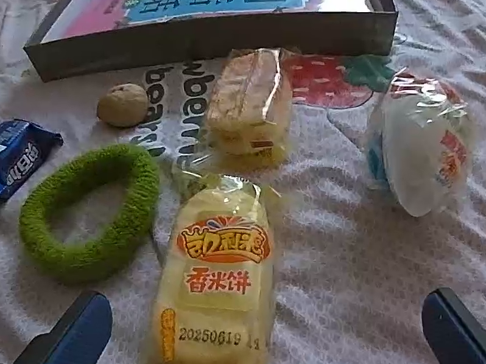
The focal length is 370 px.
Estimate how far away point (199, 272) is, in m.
0.128
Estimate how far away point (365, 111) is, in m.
0.215
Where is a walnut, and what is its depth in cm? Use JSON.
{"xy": [122, 105], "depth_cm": 22.0}
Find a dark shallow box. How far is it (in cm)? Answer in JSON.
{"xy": [212, 45], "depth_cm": 25.8}
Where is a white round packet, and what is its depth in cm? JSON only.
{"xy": [419, 149], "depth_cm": 13.8}
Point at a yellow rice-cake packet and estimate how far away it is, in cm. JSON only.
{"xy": [218, 283], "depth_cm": 12.5}
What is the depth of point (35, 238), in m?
0.151
